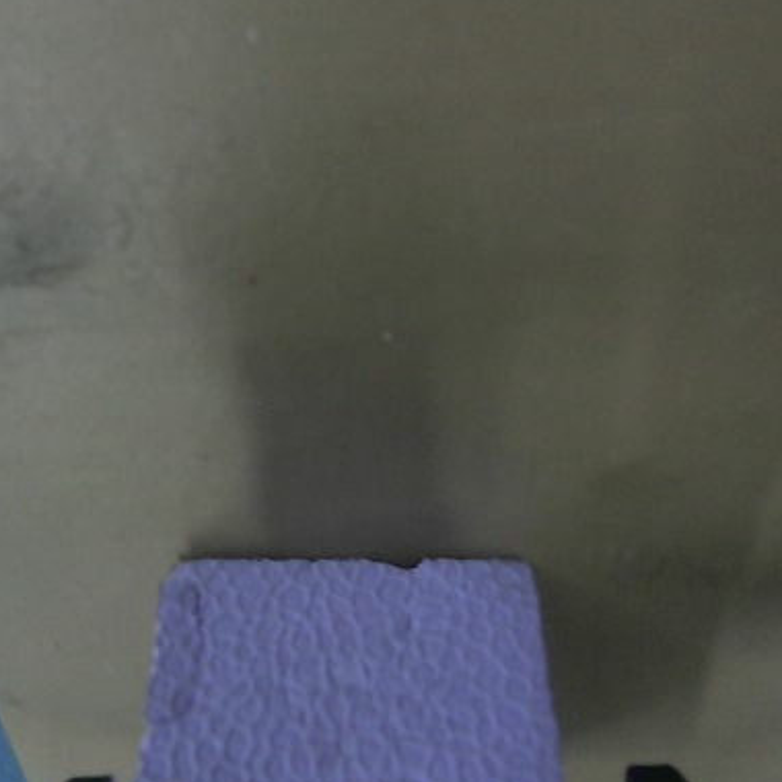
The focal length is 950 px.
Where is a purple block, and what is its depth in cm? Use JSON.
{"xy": [352, 766], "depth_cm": 12.8}
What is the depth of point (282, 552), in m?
0.156
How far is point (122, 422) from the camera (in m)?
0.140
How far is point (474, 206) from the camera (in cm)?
11.4
